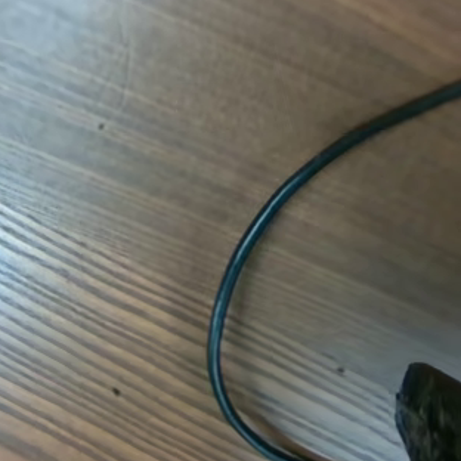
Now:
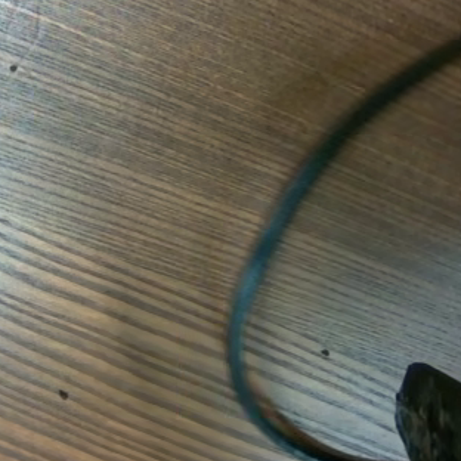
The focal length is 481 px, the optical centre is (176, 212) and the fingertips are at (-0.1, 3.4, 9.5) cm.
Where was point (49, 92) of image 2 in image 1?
[127, 146]
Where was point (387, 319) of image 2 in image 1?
[392, 345]
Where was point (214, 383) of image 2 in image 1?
[245, 390]
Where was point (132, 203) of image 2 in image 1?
[184, 235]
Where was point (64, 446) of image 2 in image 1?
[112, 438]
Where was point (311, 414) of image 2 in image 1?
[326, 424]
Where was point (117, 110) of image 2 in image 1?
[179, 162]
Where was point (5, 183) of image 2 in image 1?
[85, 214]
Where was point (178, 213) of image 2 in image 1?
[221, 245]
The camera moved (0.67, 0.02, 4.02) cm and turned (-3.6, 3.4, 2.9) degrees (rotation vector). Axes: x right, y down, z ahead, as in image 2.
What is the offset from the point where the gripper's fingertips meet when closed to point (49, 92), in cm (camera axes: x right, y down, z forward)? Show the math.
In image 1: (127, 146)
Lens distortion: small
Corrected for the turn = (127, 146) rotated by (3.6, -3.4, -2.9) degrees = (93, 118)
Parallax in x = 93 − 49 = 44 px
Pixels from centre = 93 − 176 = -83 px
Depth = (focal length × move right − pixels from centre × move ahead) ÷ parallax = (481 × 0.67 − (-83) × 4.02) ÷ 44 = (322.27 − (-333.66)) ÷ 44 = 655.93 ÷ 44 = 14.9 cm
Right of the camera = (x − centre x) × depth ÷ focal length = (49 − 176) × 14.9 ÷ 481 = -3.9 cm
Down from the camera = (y − centre y) × depth ÷ focal length = (92 − 212) × 14.9 ÷ 481 = -3.7 cm
Offset = (right, down, depth) − fingertips = (-3.9, -3.7, 14.9) − (-0.1, 3.4, 9.5) = (-3.8, -7.1, 5.4) cm
If I closed now, would that point be between the fingertips? no
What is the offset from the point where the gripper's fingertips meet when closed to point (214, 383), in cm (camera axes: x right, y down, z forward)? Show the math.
In image 1: (245, 390)
Lens distortion: small
Corrected for the turn = (245, 390) rotated by (3.6, -3.4, -2.9) degrees = (223, 352)
Parallax in y = 352 − 383 = -31 px
Pixels from centre = 352 − 212 = 140 px
Depth = (focal length × move down − pixels from centre × move ahead) ÷ parallax = (481 × 0.02 − 140 × 4.02) ÷ (-31) = (9.62 − 562.8) ÷ (-31) = -553.18 ÷ (-31) = 17.8 cm
Right of the camera = (x − centre x) × depth ÷ focal length = (214 − 176) × 17.8 ÷ 481 = 1.4 cm
Down from the camera = (y − centre y) × depth ÷ focal length = (383 − 212) × 17.8 ÷ 481 = 6.3 cm
Offset = (right, down, depth) − fingertips = (1.4, 6.3, 17.8) − (-0.1, 3.4, 9.5) = (1.5, 2.9, 8.3) cm
If I closed now, would that point be between the fingertips? no
